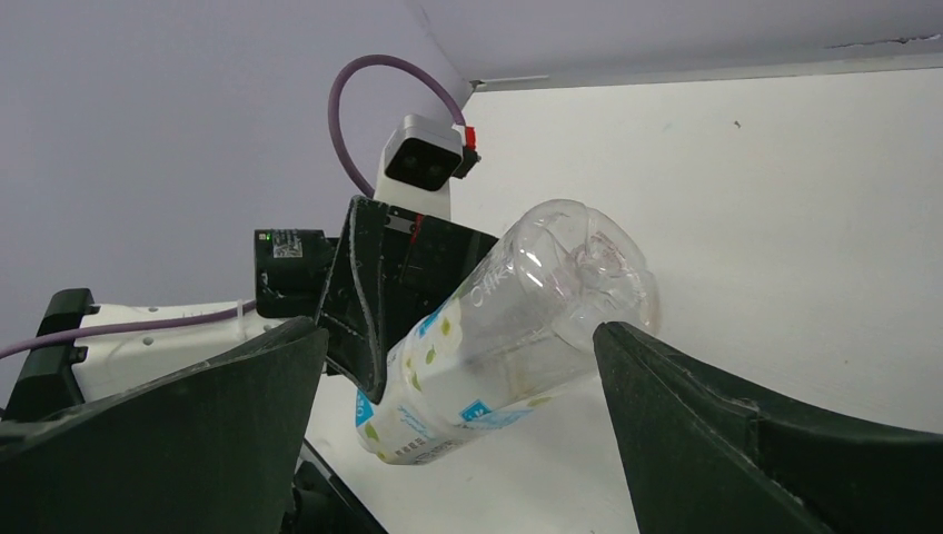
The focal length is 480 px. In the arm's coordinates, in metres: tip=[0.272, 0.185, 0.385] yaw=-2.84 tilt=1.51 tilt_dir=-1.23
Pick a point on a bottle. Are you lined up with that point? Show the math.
Bottle: at (496, 353)
Going straight down, the gripper lands at: (516, 361)
Gap right in the picture ≈ -0.007 m
Gap up in the picture ≈ 0.004 m
Picture right, in the arm's axes = (cos(yaw), sin(yaw)) = (cos(-2.84), sin(-2.84)) = (-0.955, -0.297)
Picture up, in the arm's axes = (-sin(yaw), cos(yaw)) = (0.297, -0.955)
Move = gap right × picture right + gap up × picture up = -0.007 × (-0.955, -0.297) + 0.004 × (0.297, -0.955) = (0.008, -0.002) m
Target = tip + move = (0.272, 0.185) + (0.008, -0.002) = (0.280, 0.183) m
Distance to move = √(0.008² + (-0.002)²) = 0.008 m
Lined up (within 0.02 m)? 0.008 < 0.02, so yes
